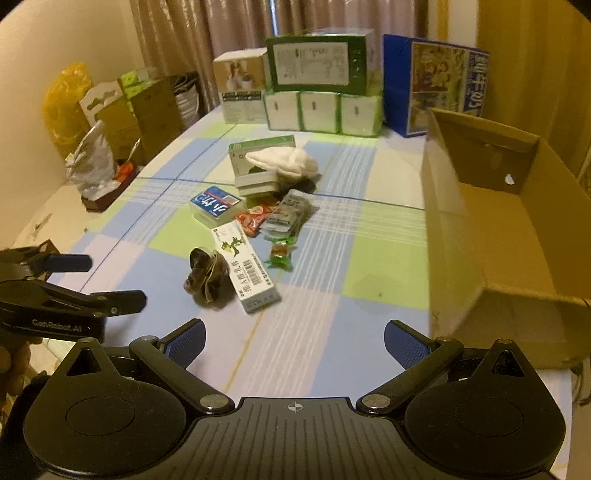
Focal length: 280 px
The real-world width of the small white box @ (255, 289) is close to 4 centimeters.
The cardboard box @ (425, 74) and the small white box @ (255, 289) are 52 centimeters apart.
